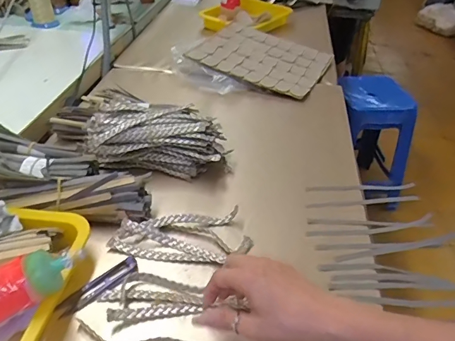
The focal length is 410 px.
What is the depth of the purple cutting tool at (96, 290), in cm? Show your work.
Edges: (59, 317), (137, 266)
Physical size across the view ≈ 10.7 cm
Size in pixels = √((137 − 59)² + (317 − 266)²) = 93 px
Depth = focal length × physical size ÷ size in pixels = 410 × 10.7 ÷ 93 = 47.2 cm
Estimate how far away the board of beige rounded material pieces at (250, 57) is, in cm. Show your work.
Edges: (205, 39), (320, 79)
Physical size across the view ≈ 28.6 cm
Size in pixels = √((320 − 205)² + (79 − 39)²) = 122 px
Depth = focal length × physical size ÷ size in pixels = 410 × 28.6 ÷ 122 = 96.1 cm
